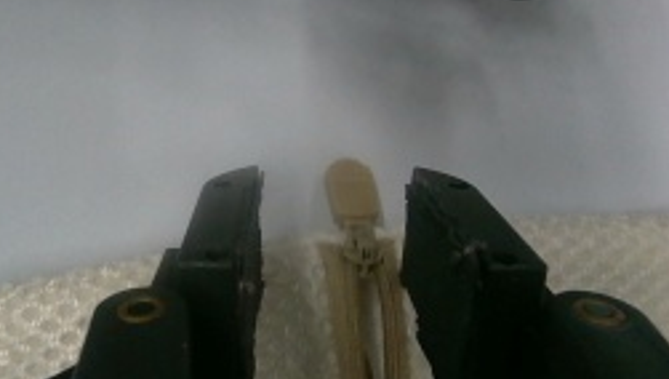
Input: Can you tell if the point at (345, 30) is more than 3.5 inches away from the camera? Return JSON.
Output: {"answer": true}
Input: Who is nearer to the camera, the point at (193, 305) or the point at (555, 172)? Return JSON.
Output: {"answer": "point at (193, 305)"}
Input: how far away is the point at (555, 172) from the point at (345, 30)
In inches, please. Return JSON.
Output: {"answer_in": 2.3}
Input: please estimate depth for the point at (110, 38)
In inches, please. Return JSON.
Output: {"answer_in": 5.3}
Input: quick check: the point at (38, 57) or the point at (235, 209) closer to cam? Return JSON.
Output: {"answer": "point at (235, 209)"}
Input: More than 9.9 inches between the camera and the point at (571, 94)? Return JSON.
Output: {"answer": false}
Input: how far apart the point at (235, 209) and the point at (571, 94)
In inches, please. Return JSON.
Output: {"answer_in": 3.7}
